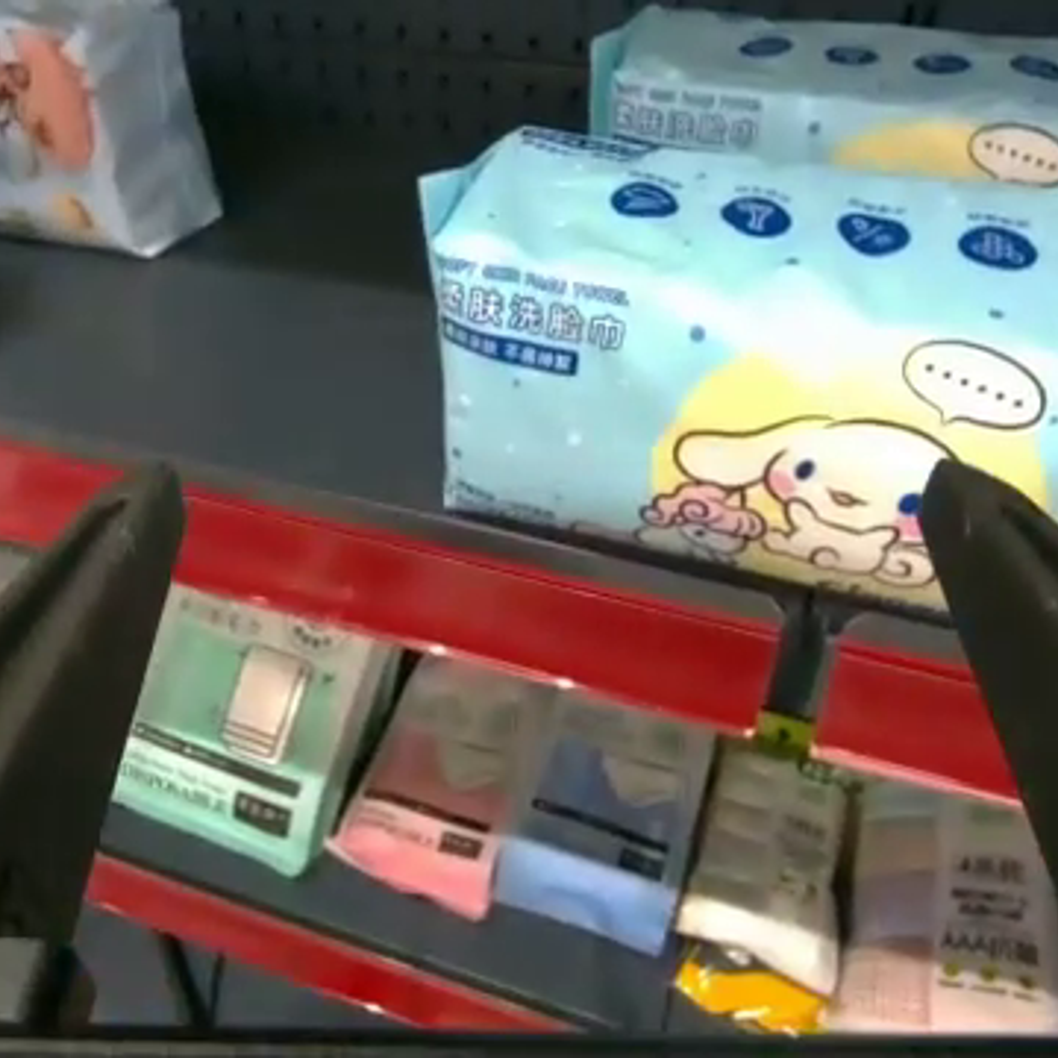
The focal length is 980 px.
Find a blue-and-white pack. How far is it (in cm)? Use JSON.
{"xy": [747, 333], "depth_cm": 24.1}
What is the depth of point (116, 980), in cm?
96.7
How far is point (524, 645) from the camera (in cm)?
31.9
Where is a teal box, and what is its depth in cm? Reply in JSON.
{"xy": [263, 686], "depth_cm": 67.4}
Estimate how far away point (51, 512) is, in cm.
37.8
